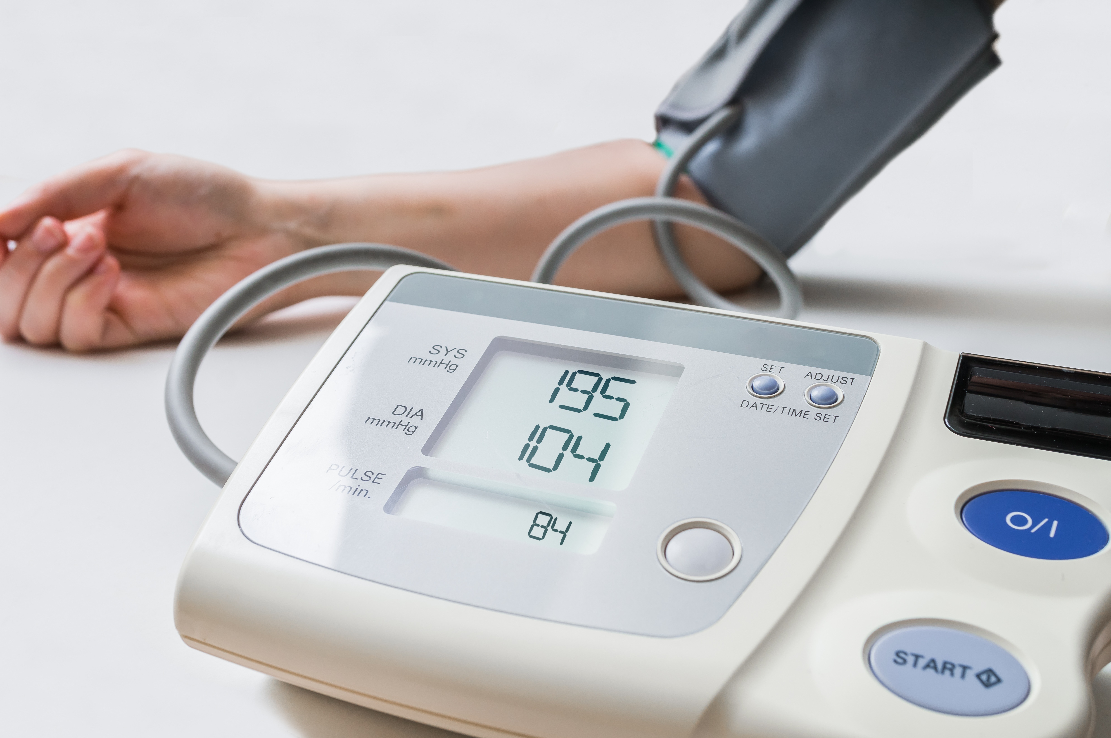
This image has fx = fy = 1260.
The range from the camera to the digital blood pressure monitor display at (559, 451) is 0.258 metres.
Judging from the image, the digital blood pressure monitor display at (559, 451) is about 0.119 metres long.
